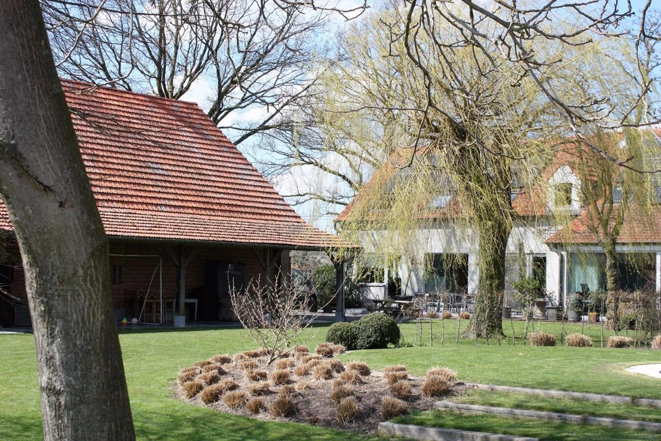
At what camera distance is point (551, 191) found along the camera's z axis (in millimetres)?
14445

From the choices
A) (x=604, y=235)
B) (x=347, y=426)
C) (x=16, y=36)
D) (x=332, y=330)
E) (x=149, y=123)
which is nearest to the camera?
(x=16, y=36)

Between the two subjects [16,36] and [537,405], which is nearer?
[16,36]

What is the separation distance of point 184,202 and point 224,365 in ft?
38.6

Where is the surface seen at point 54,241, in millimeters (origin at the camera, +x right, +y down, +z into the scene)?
(-1422, 107, 3775)

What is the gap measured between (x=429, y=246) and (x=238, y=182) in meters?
8.36

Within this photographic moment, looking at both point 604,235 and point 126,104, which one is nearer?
point 604,235

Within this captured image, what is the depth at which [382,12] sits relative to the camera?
52.5ft

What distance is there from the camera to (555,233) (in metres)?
16.5

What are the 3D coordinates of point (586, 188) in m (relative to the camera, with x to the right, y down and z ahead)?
(5.39, -0.67, 15.45)

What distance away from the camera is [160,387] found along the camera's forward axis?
10070 millimetres

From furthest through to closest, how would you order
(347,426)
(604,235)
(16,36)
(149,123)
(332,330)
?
(149,123)
(604,235)
(332,330)
(347,426)
(16,36)

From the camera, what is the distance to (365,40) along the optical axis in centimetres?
1600

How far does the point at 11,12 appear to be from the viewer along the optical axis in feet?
12.4

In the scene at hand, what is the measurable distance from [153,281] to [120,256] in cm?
153

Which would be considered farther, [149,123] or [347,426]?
[149,123]

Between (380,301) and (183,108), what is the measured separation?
393 inches

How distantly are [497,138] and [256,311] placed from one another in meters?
6.49

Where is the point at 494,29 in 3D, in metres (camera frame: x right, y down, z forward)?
(3.00, -3.49, 13.40)

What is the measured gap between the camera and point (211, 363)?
1091 cm

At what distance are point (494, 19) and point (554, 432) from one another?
4.32 m

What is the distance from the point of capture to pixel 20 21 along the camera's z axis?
3.79 m

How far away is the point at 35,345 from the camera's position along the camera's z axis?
3979 mm
